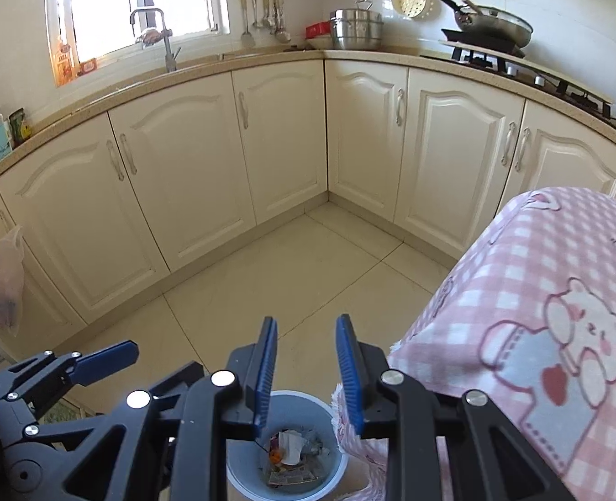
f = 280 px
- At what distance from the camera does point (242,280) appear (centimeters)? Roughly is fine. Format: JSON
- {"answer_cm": 111}
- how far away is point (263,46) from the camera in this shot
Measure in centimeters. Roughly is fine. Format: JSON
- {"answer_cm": 131}
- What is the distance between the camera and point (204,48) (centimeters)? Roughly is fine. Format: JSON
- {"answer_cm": 112}
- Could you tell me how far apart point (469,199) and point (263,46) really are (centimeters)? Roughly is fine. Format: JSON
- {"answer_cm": 137}
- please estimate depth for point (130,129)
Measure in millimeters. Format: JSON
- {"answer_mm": 671}
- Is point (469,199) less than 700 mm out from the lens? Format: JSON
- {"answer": false}
